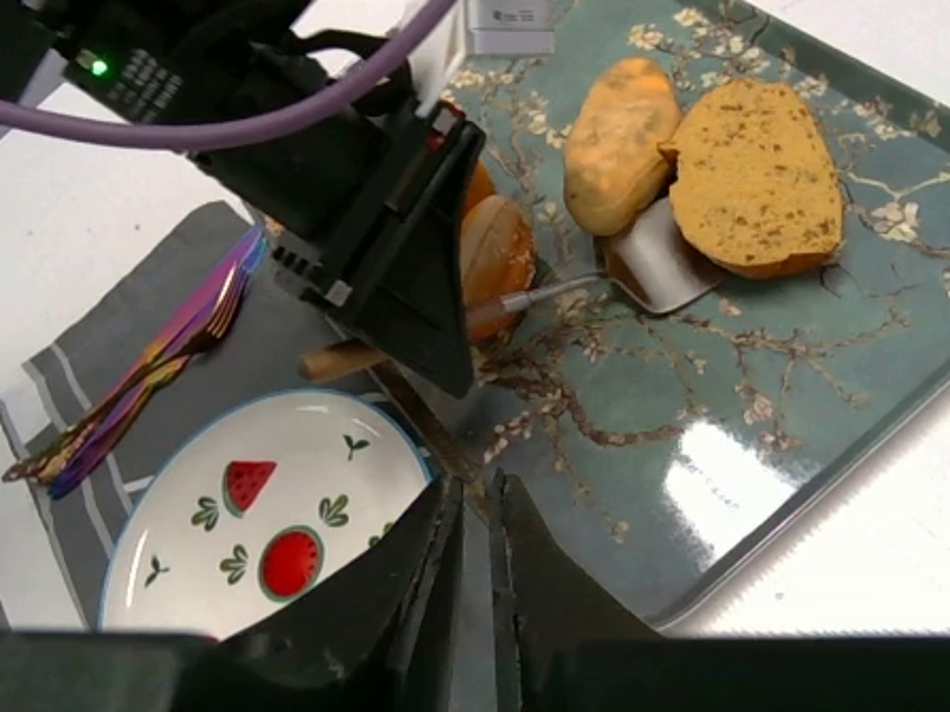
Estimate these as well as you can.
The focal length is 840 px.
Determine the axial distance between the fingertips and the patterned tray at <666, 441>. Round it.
16 centimeters
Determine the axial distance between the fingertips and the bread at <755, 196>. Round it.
25 centimeters
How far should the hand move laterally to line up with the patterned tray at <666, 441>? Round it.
right 8 centimeters
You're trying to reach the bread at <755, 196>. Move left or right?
right
